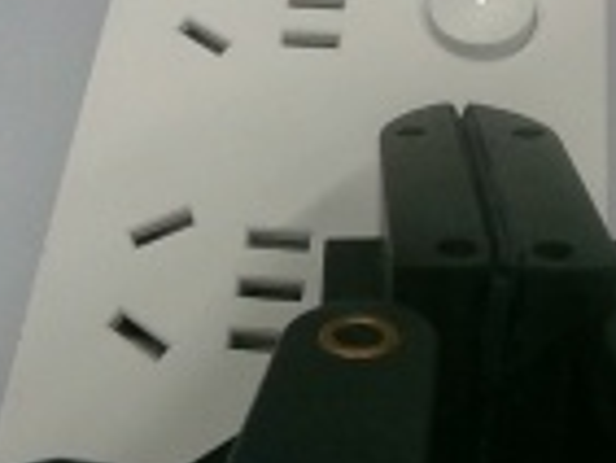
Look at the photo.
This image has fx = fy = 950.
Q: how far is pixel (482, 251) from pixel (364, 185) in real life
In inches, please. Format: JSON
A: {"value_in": 1.6}
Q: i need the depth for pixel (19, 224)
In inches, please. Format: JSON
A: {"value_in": 6.2}
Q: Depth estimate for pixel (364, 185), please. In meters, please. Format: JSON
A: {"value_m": 0.119}
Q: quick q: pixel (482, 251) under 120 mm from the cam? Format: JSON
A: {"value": true}
